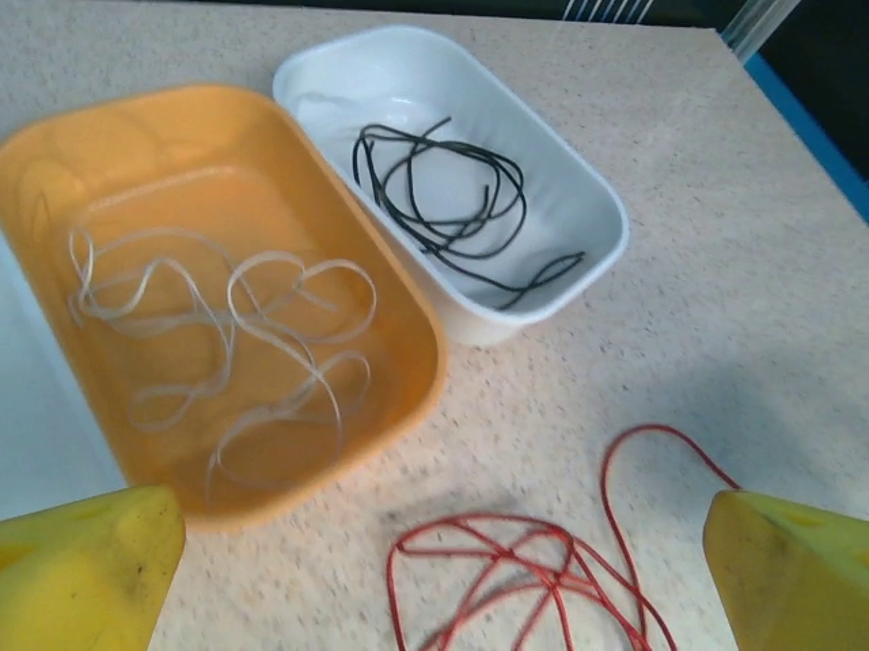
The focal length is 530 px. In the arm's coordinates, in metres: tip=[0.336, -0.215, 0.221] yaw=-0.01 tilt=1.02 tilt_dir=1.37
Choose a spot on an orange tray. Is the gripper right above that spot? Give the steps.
Orange tray: at (414, 387)
Spot straight below the gripper: (324, 588)
Error right in the image ≈ 0.034 m
Error up in the image ≈ 0.099 m
Image right, in the arm's axes = (cos(yaw), sin(yaw)) = (cos(-0.01), sin(-0.01)) = (1.000, -0.010)
Image up, in the arm's axes = (-sin(yaw), cos(yaw)) = (0.010, 1.000)
Move = error right * image right + error up * image up = 0.034 * (1.000, -0.010) + 0.099 * (0.010, 1.000) = (0.035, 0.099) m
Goal = tip + move = (0.336, -0.215) + (0.035, 0.099) = (0.371, -0.116) m
Distance to move = sqrt(0.035^2 + 0.099^2) = 0.105 m
Lined up (within 0.02 m)? 0.105 >= 0.02, so no
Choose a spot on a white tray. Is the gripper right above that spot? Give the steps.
White tray: at (542, 309)
Spot straight below the gripper: (324, 588)
Error right in the image ≈ 0.102 m
Error up in the image ≈ 0.145 m
Image right, in the arm's axes = (cos(yaw), sin(yaw)) = (cos(-0.01), sin(-0.01)) = (1.000, -0.010)
Image up, in the arm's axes = (-sin(yaw), cos(yaw)) = (0.010, 1.000)
Move = error right * image right + error up * image up = 0.102 * (1.000, -0.010) + 0.145 * (0.010, 1.000) = (0.103, 0.144) m
Goal = tip + move = (0.336, -0.215) + (0.103, 0.144) = (0.439, -0.071) m
Distance to move = sqrt(0.103^2 + 0.144^2) = 0.177 m
Lined up (within 0.02 m)? 0.177 >= 0.02, so no
